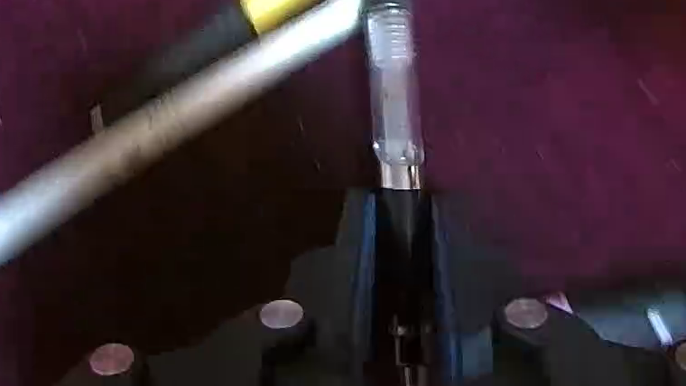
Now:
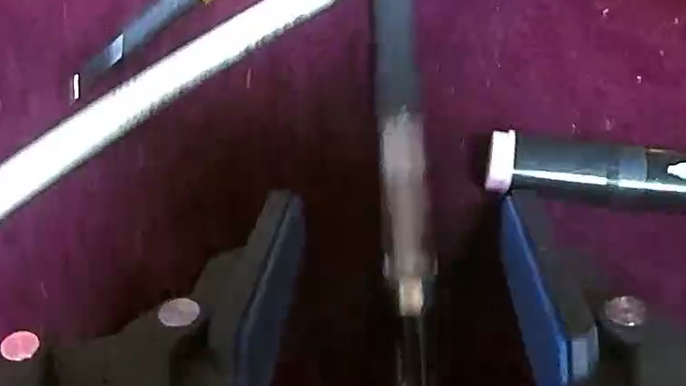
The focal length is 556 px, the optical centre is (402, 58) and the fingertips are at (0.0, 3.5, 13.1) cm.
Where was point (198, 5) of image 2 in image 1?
[243, 37]
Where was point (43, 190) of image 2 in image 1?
[58, 227]
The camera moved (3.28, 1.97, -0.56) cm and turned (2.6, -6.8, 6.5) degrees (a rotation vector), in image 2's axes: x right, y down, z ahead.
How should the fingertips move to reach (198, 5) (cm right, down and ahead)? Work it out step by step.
Same point in image 1: (243, 37)
Lens distortion: small
Without the rotation = (243, 37) rotated by (-2.6, 6.8, -6.5) degrees = (312, 76)
Parallax in x = 312 - 198 = 114 px
Pixels from centre = 312 - 402 = -90 px
Depth = (focal length × move right - pixels from centre × move ahead) / parallax = (556 × 3.28 - (-90) × (-0.56)) / 114 = (1823.68 - 50.4) / 114 = 1773.28 / 114 = 15.6 cm
Right of the camera ≈ -6.0 cm
Down from the camera ≈ -1.5 cm
From the fingertips = (right, down, depth) - fingertips = (-6.0, -1.5, 15.6) - (0.0, 3.5, 13.1) = (-6.0, -5.0, 2.5) cm
Between the fingers? no
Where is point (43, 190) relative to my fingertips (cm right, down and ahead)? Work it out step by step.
Same point in image 1: (58, 227)
Lens distortion: too large to triangulate
Depth by eye ≈ 12.4 cm
Right of the camera ≈ -9.7 cm
Down from the camera ≈ 3.5 cm
From the fingertips = (right, down, depth) - fingertips = (-9.7, 3.5, 12.4) - (0.0, 3.5, 13.1) = (-9.7, 0.0, -0.7) cm
Between the fingers? no
